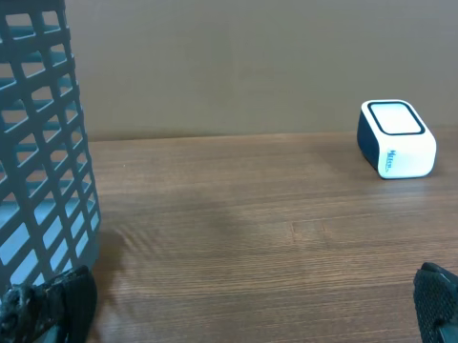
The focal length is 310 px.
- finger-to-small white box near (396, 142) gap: 41.6 centimetres.
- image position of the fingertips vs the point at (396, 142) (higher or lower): Lower.
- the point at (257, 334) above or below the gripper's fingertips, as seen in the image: Below.
